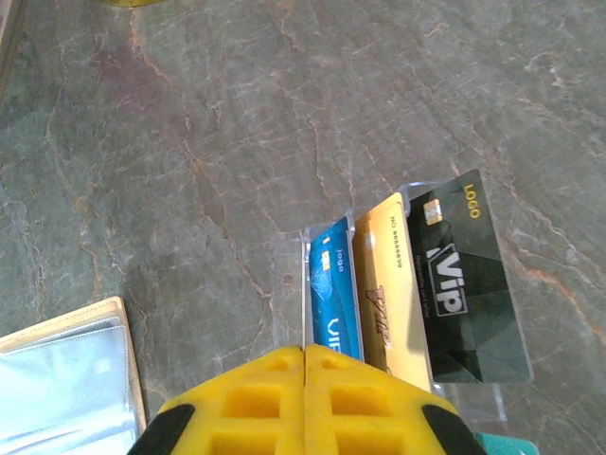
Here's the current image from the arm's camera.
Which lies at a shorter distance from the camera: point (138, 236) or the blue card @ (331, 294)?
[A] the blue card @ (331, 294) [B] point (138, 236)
A
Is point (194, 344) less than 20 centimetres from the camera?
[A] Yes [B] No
B
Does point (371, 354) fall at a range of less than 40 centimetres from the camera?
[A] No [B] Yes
B
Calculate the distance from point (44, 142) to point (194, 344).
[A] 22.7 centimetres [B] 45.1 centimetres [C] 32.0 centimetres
A
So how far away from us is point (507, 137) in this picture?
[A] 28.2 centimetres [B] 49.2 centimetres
A
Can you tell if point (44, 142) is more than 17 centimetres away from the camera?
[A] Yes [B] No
A
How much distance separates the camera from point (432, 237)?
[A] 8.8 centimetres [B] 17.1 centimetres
B
